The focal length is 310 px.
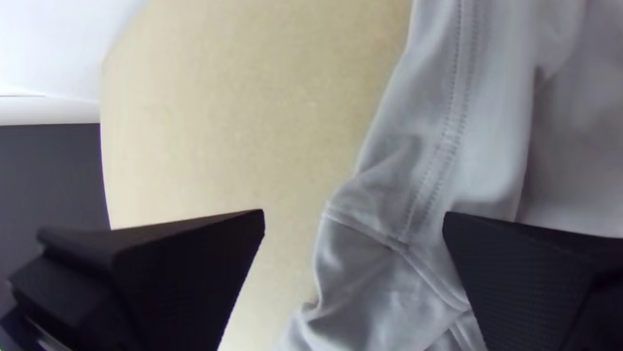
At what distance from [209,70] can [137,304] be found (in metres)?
0.186

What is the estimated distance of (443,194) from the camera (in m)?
0.103

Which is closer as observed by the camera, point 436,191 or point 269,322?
point 436,191

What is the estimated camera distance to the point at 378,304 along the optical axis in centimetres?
12.0

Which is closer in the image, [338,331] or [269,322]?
[338,331]

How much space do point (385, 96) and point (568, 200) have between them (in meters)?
0.082

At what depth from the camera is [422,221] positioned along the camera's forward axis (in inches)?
4.28

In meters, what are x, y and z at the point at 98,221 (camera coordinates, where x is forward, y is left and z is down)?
(1.216, 1.056, 0.254)

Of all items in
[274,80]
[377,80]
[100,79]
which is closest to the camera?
[377,80]

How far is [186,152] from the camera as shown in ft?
0.768

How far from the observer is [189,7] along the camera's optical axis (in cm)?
21.9

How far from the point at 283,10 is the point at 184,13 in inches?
5.19

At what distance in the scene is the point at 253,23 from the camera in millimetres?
169

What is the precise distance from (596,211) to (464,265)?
0.057 metres

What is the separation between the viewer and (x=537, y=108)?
0.083 m

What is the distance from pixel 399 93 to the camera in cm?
10.5

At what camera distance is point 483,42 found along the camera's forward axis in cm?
8.4

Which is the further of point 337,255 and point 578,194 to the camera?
point 337,255

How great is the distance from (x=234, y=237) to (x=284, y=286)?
10.0 centimetres

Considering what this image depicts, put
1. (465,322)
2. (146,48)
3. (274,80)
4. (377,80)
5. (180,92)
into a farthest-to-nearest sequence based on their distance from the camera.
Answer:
(146,48) → (180,92) → (274,80) → (377,80) → (465,322)

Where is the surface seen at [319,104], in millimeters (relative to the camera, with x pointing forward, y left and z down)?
(145, -4, -34)

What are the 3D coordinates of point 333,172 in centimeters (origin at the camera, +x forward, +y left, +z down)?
(14.5, -1.1, -0.1)

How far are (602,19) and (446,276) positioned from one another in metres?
0.118
